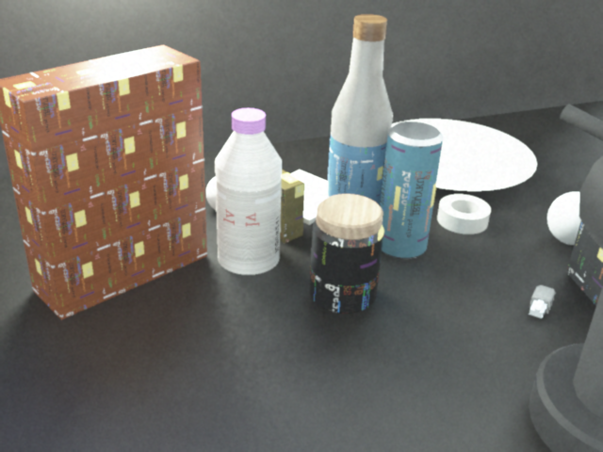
Input: Which sits closer to the camera, the spot at (236, 81) or the spot at (393, 152), in this frame?
Output: spot at (393, 152)
Input: Relative to the camera, is the bottle at (248, 197) nearer than the spot at (514, 35)?
Output: yes
Input: what is distance between the bottle at (248, 197) and the box at (106, 172)
(in millimetres) Leave out the unit.
Output: 129
Input: Estimate the distance that separates the can at (409, 187) and the plug at (541, 300). (in millimetres) Leave out the unit.
Output: 161
Input: Is the spot at (364, 147) further back in the scene than the box at (106, 172)?
Output: yes
